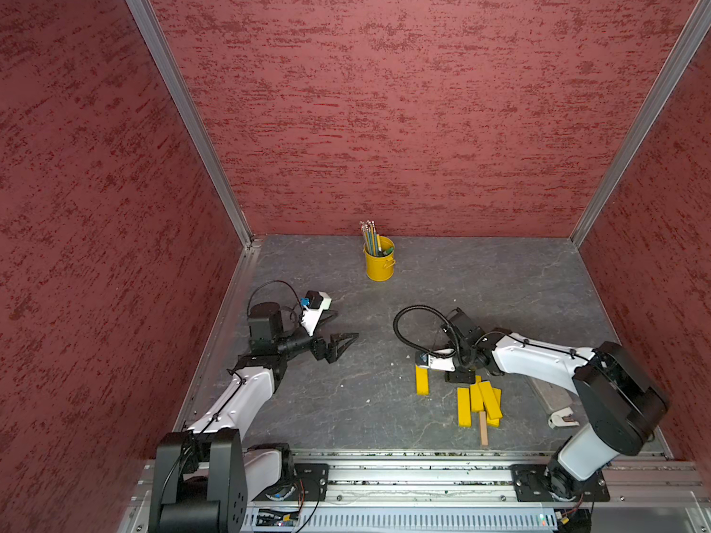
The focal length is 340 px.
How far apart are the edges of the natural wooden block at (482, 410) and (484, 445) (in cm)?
7.5
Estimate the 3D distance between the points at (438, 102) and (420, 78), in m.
0.076
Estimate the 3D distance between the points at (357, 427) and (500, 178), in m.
0.820
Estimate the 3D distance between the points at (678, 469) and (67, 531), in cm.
122.9
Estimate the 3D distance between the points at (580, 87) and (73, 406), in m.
1.270
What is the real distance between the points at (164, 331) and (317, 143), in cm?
62.8
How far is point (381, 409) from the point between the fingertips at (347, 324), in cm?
23.4
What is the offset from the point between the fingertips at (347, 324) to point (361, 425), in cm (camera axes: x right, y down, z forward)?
3.4, 24.7, 0.6
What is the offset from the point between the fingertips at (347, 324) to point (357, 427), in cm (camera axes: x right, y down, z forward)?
2.5, 25.1, 0.4
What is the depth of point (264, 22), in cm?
75.8
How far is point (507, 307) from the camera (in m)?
1.060
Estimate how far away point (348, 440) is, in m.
0.817
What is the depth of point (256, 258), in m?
1.195
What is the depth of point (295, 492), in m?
0.738
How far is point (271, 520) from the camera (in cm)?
72.9
